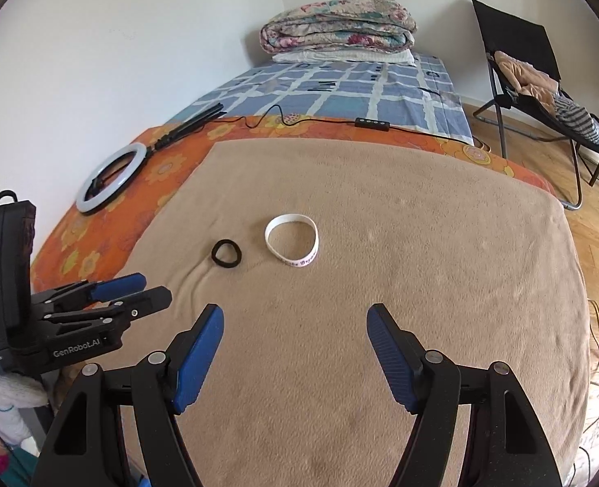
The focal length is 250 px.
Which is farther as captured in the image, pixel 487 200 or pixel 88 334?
pixel 487 200

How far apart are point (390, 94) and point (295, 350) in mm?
690

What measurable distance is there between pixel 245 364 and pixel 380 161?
31.4cm

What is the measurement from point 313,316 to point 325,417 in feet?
0.309

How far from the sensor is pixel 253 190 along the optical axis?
0.343 m

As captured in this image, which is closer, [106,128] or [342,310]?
[342,310]

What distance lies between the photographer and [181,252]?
29.7 centimetres

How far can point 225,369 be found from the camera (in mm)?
203

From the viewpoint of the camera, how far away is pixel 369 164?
1.116 ft

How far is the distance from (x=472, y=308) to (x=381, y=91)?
0.649 metres

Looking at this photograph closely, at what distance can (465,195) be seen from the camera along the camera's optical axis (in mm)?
285

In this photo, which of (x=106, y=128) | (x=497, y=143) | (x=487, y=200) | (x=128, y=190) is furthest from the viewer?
(x=497, y=143)

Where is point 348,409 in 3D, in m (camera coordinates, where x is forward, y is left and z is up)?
(0.170, -0.041, -0.136)

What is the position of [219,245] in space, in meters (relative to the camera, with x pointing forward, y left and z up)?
(0.286, 0.095, -0.003)

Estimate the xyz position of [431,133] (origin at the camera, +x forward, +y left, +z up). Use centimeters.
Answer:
(40.4, -25.6, 21.1)

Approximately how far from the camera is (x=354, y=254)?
25.9 cm

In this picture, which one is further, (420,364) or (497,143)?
(497,143)

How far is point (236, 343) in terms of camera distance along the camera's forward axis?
0.218 m

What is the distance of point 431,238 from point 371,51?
104.8 cm

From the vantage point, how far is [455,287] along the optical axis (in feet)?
0.712

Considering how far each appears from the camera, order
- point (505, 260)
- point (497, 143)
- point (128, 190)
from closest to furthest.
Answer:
point (505, 260) < point (128, 190) < point (497, 143)

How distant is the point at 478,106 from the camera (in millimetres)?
1113

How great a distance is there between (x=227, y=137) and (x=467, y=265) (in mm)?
494
